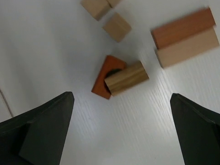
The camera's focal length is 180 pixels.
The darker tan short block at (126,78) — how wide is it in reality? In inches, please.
1.1 in
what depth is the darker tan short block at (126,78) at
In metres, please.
0.256 m
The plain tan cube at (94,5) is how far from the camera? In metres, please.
0.247 m
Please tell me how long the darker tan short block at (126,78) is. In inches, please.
2.3 in
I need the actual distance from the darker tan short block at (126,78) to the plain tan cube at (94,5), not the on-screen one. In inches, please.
4.4 in
